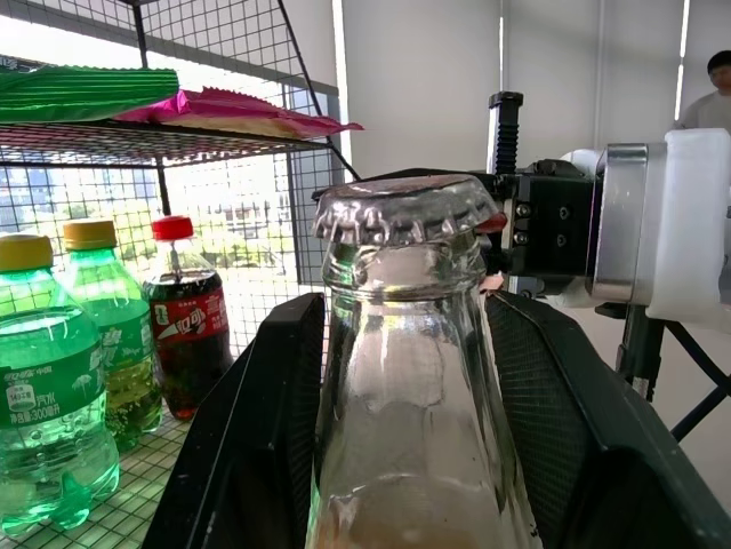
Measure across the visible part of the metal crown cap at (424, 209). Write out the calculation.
Actual size ≈ 3.4 cm
Endpoints: (315, 218), (494, 204)
Size in the image = √((494 - 315)² + (218 - 204)²) = 180 px
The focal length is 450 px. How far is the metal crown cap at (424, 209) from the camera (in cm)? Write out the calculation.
Depth = focal length × actual size / size in the image = 450 × 3.4 / 180 = 8.5 cm
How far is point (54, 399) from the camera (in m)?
0.228
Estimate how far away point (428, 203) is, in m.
0.081
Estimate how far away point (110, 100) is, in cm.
15.1
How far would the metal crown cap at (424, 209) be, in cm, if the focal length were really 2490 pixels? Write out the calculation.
Depth = focal length × actual size / size in the image = 2490 × 3.4 / 180 = 47.0 cm
